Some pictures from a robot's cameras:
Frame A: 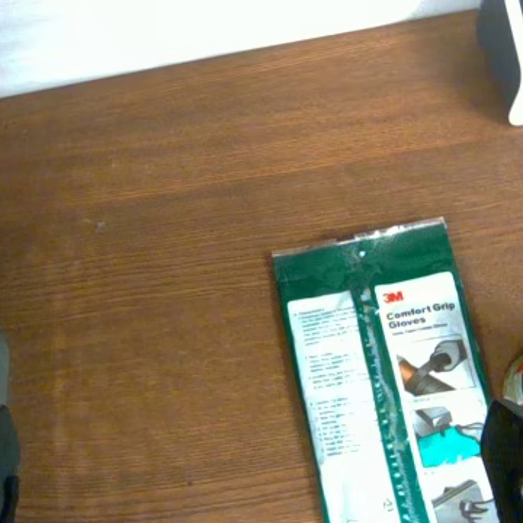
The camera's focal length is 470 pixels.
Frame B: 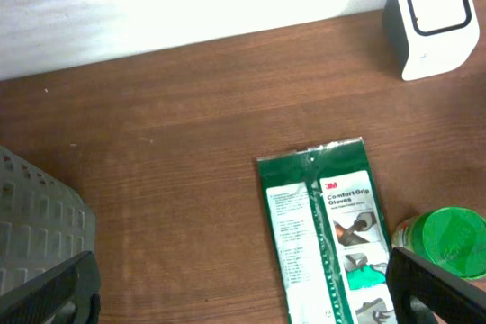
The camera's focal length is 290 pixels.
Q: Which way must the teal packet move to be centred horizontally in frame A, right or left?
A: left
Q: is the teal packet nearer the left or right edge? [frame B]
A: right
